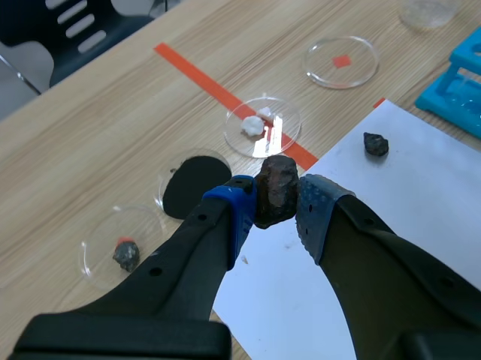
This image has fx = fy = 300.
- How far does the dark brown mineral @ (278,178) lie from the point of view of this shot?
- 13.1 cm
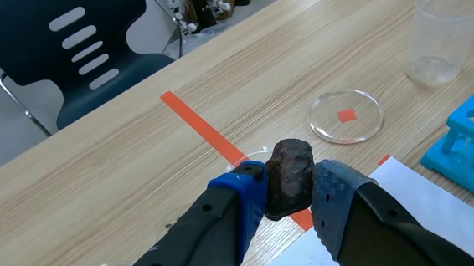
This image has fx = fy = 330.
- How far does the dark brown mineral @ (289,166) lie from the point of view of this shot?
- 13.1 cm
